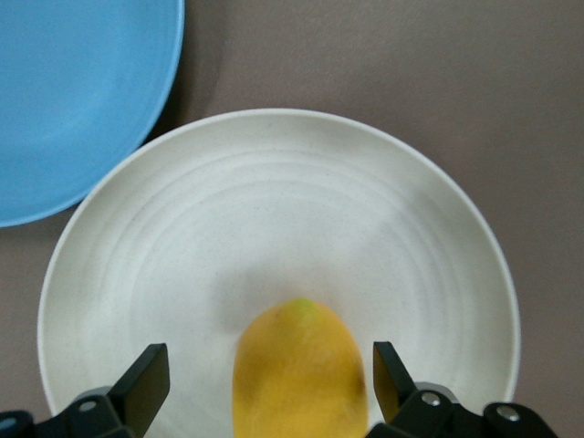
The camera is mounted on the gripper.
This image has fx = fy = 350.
Prompt: Judging from the image, how far is the spot at 318,80 from the spot at 533,389, in millimetres? Digits only.
Response: 212

Prompt: What distance separates the spot at 209,205 from the spot at 105,99, in millimetres? Digits only.
Response: 77

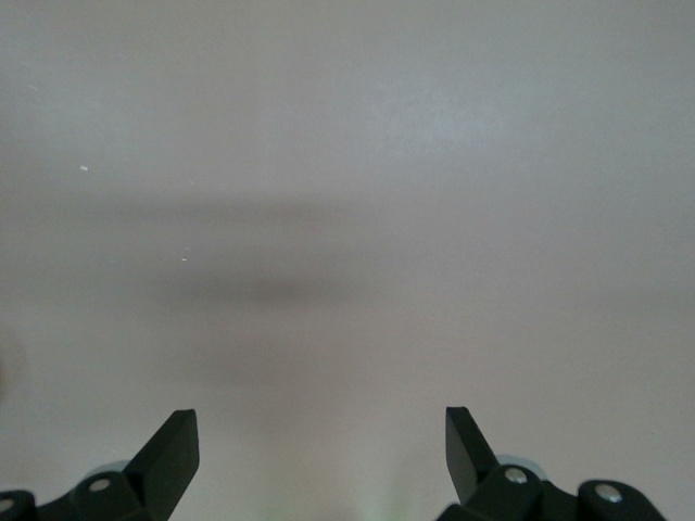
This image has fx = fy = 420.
Prompt: Judging from the image, how far is the spot at 314,134 from the spot at 487,333, in millimetres? Digits only.
Response: 331

Prompt: What distance separates the spot at 234,255 from the spot at 217,107, in millimetres? Digits only.
Response: 176

